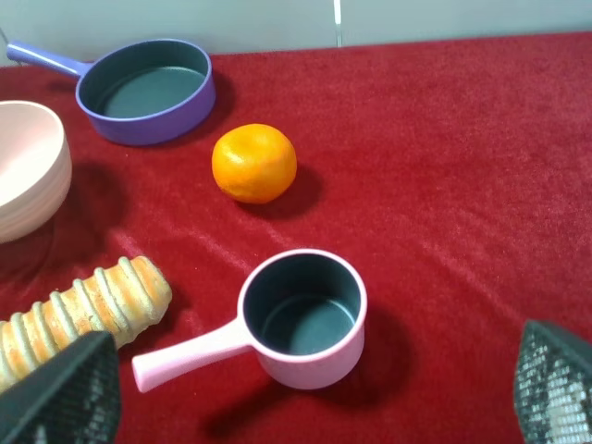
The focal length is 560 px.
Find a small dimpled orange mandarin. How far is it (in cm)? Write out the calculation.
Pixel: (253, 156)
Edges: (212, 163), (296, 163)
Apparent span = 296 - 212 = 84 px
Real span ≈ 7.2 cm
Depth = focal length × real span / apparent span = 560 × 7.2 / 84 = 48.0 cm
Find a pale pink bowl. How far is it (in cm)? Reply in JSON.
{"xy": [35, 162], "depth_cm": 54.6}
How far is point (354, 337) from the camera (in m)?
0.354
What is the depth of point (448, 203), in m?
0.485
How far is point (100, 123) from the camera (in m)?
0.563
